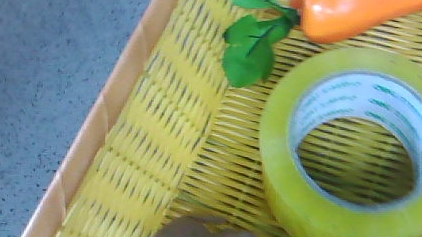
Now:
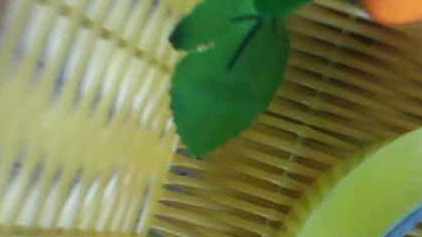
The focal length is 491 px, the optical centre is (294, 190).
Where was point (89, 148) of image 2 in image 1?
[191, 74]
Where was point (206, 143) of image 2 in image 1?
[236, 87]
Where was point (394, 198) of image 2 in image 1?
[310, 78]
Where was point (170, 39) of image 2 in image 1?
[223, 39]
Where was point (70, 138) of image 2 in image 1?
[185, 66]
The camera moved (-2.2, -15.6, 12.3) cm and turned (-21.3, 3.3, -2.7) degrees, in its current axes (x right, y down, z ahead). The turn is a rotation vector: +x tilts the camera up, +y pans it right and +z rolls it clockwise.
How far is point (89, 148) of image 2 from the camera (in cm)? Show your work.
Same point in image 1: (191, 74)
Lens distortion: small
Without the rotation = (191, 74) rotated by (21.3, -3.3, 2.7) degrees = (150, -159)
Disparity in y = -159 - 148 = -307 px
Pixels from centre = -159 - 190 = -349 px
Depth = (focal length · move down - pixels from centre · move ahead) / disparity = (491 · (-15.6) - (-349) · 12.3) / (-307) = (-7659.6 - (-4292.7)) / (-307) = -3366.9 / (-307) = 11.0 cm
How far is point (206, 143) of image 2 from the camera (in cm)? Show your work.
Same point in image 1: (236, 87)
Lens distortion: small
Without the rotation = (236, 87) rotated by (21.3, -3.3, 2.7) degrees = (205, -137)
Disparity in y = -137 - 143 = -280 px
Pixels from centre = -137 - 190 = -327 px
Depth = (focal length · move down - pixels from centre · move ahead) / disparity = (491 · (-15.6) - (-327) · 12.3) / (-280) = (-7659.6 - (-4022.1)) / (-280) = -3637.5 / (-280) = 13.0 cm
